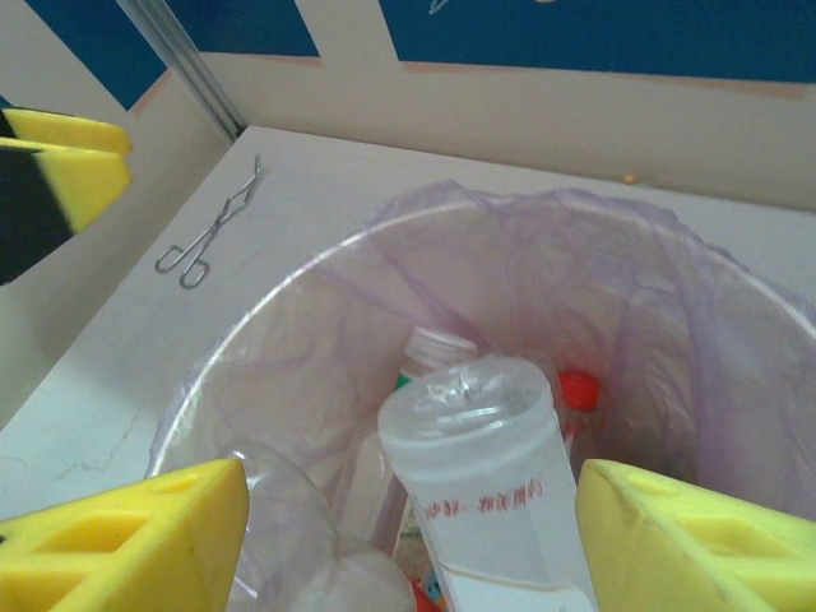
Depth-wise, along the approach, the red cap @ (579, 385) lies in front of the fingers by 19.0cm.
From the end effector fingertips to the bottle @ (472, 440) it is 8.7cm.
The sideways correction needed to align the end effector with the red cap @ (579, 385) is 10.6cm right.
